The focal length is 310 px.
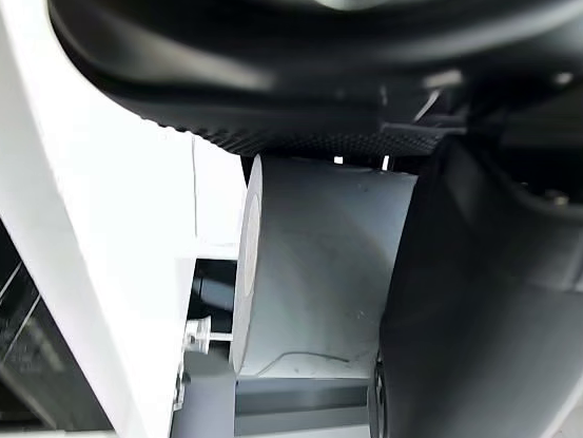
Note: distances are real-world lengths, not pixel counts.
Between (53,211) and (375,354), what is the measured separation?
0.835 feet

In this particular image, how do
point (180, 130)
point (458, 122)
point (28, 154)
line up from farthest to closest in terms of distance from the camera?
point (28, 154) → point (180, 130) → point (458, 122)

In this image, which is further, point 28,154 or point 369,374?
point 28,154

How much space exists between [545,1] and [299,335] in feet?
0.25

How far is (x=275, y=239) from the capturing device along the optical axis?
7.9 centimetres

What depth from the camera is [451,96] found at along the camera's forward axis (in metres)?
0.04

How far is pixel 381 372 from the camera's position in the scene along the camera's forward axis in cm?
7.6

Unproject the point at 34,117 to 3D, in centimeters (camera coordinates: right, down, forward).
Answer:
(-15.5, -6.1, 21.1)

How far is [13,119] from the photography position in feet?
0.65

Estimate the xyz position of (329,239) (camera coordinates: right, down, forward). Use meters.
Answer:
(0.010, 0.005, 0.080)

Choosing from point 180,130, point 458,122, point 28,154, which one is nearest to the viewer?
point 458,122

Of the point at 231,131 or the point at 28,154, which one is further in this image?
the point at 28,154

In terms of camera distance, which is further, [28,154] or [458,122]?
[28,154]

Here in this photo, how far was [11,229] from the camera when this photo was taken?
0.23 meters

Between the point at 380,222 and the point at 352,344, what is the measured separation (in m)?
0.03

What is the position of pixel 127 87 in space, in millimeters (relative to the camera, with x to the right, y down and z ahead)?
(-26, -21, 56)

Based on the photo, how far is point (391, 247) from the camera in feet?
0.26

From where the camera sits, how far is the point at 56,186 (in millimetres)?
238

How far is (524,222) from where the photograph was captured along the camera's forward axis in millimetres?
38

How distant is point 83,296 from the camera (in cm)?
30.1

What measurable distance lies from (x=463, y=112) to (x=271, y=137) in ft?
0.13
